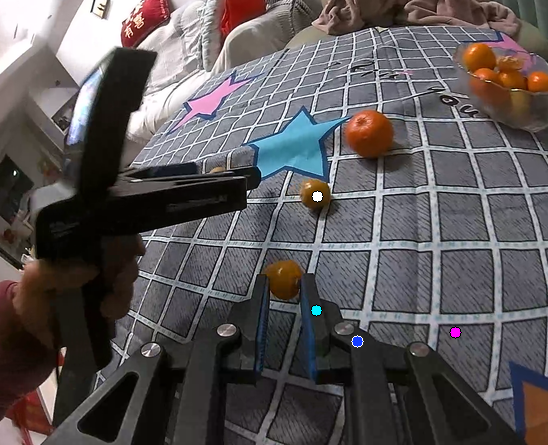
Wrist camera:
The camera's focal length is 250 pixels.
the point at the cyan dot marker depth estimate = 0.087 m.
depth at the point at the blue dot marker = 0.067 m.
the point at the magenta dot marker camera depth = 0.093 m.
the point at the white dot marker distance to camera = 0.173 m.
